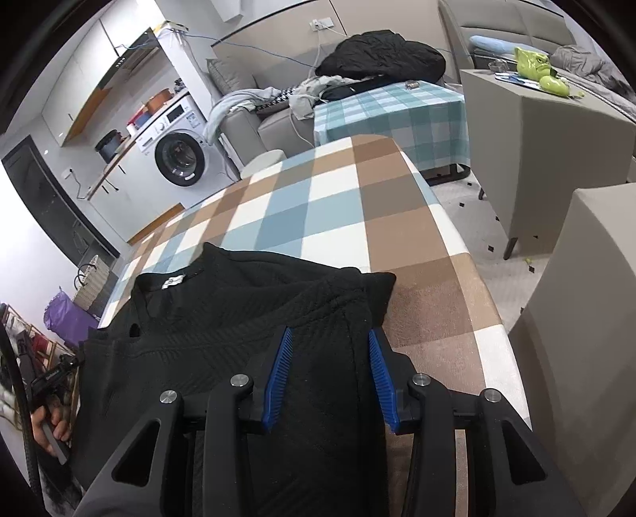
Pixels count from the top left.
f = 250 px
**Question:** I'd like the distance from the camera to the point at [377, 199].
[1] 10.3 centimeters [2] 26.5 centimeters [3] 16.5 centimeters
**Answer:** 2

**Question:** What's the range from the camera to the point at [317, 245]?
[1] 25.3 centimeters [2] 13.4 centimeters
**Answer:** 1

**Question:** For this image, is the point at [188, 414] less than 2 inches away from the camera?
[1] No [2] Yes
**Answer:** 1

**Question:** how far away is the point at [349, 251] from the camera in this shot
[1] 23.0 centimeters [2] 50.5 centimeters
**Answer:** 1

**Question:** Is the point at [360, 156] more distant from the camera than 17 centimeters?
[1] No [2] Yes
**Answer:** 2

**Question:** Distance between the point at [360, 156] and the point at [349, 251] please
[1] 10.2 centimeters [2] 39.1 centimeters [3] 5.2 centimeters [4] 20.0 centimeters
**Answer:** 4

